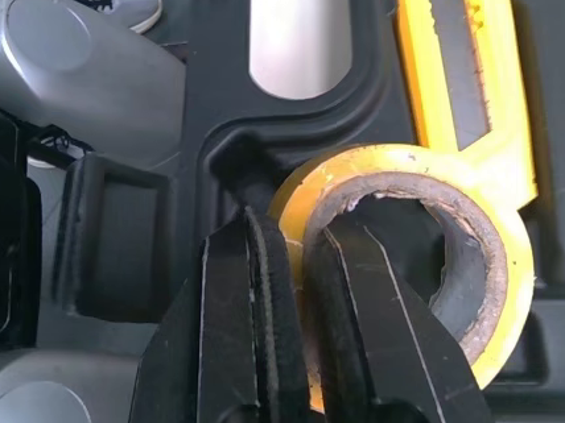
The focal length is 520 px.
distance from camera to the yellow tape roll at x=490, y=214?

94 mm.

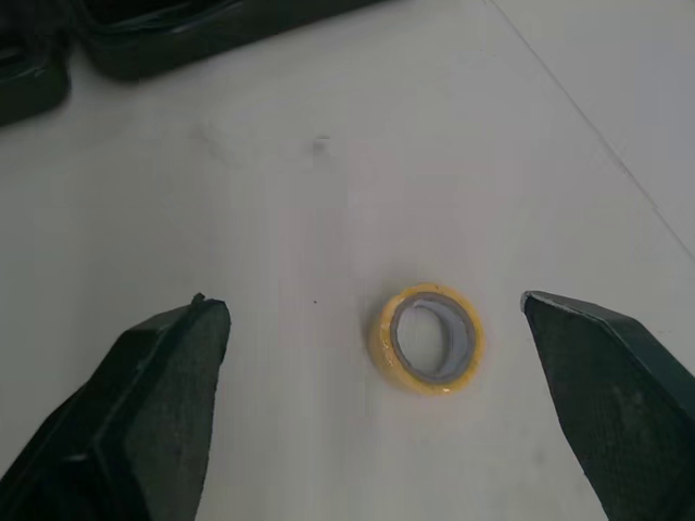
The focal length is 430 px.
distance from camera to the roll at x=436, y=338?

190 mm.

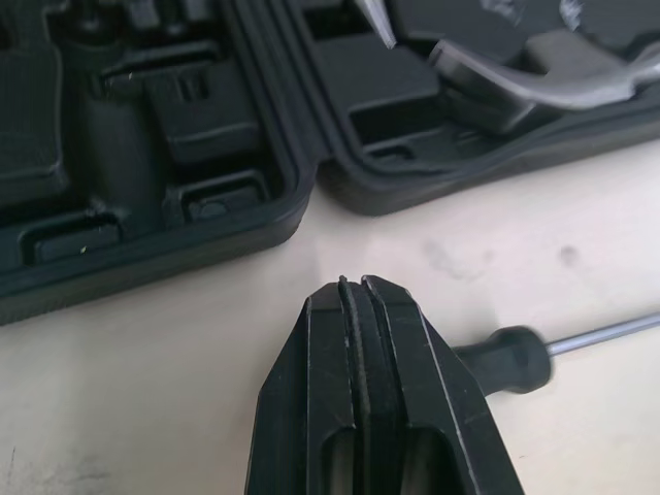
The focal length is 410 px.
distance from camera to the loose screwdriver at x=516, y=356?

117 mm.

